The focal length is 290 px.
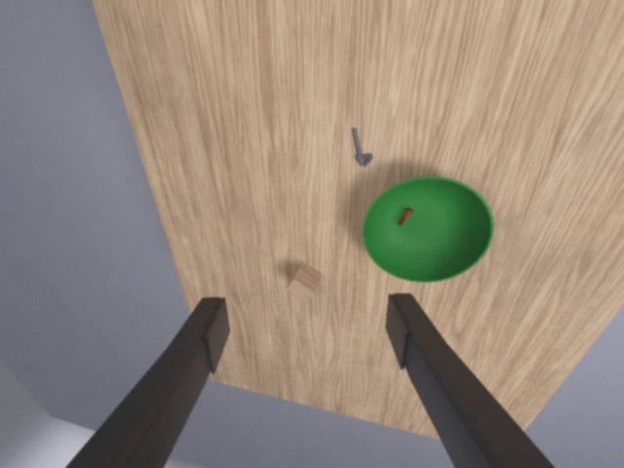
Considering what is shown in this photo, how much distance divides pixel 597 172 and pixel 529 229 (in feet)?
0.29

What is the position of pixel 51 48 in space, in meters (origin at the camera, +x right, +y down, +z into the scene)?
(-1.221, -0.869, 1.348)

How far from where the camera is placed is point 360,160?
371 mm

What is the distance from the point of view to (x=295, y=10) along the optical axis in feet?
1.02

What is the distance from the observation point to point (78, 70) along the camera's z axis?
1372 millimetres

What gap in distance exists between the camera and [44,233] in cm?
208.9

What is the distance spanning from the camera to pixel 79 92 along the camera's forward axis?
4.690 feet

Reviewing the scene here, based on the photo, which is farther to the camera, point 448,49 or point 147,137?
point 147,137

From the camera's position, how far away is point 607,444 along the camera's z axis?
1.79 meters

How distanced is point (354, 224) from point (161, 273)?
6.377 ft

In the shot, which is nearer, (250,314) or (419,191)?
(419,191)

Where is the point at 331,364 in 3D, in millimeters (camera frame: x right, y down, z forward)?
(42, 276, 611)

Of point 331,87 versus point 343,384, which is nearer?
point 331,87

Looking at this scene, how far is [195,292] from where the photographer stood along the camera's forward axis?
1.970 ft

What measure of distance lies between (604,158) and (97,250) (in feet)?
8.30

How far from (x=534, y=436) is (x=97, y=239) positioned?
3.24 metres

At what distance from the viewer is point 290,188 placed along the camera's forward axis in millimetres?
423
